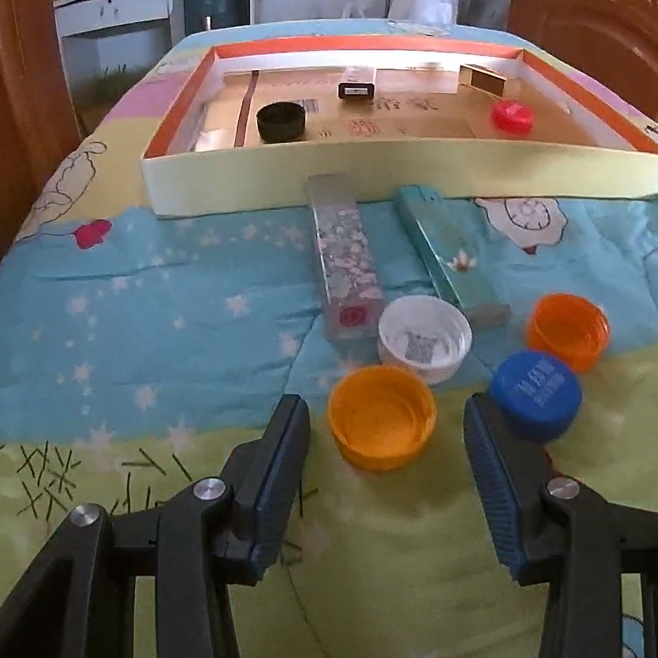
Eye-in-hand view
Input: Does moving the red cap at (513, 115) a short way to the right in the image take it farther from the black cap at (281, 122)?
Output: yes
Input: A curtain drawn sideways across the camera's view hides the white cap at (424, 338) sooner than the black cap at (281, 122). Was it drawn from the right or left?
Output: right
Input: With the camera looking straight north, which compass direction, east or west, leads from the upturned orange cap at (382, 426) toward the red cap at (513, 115)?
Output: east
